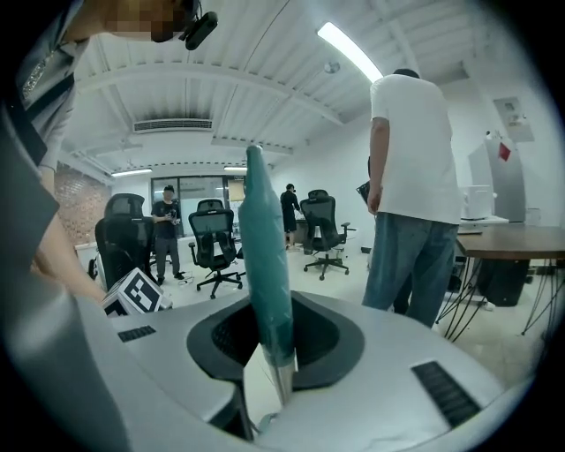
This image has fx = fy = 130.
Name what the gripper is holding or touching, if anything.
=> An upright teal, tapered object.
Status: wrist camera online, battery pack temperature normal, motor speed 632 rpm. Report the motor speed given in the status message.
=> The motor speed is 632 rpm.
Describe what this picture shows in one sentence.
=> A fisheye view from a gripper shows an upright teal object in front of a white-walled office with several people, black office chairs and a wooden-topped table.
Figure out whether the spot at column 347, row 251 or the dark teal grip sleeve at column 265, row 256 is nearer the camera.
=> dark teal grip sleeve at column 265, row 256
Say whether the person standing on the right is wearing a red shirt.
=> No, the shirt is white.
